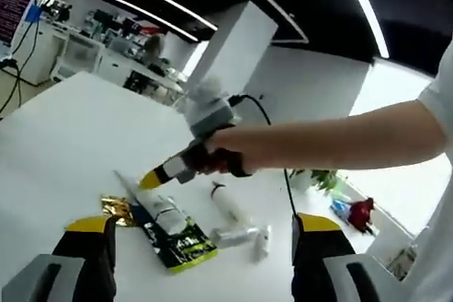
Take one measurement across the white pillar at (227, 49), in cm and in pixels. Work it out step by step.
Real span ≈ 87.4 cm
Endpoints: (210, 40), (256, 65)
Apparent span = √((256 − 210)² + (65 − 40)²) = 52 px
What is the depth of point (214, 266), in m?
0.268
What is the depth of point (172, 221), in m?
0.297
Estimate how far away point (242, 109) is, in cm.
387.4
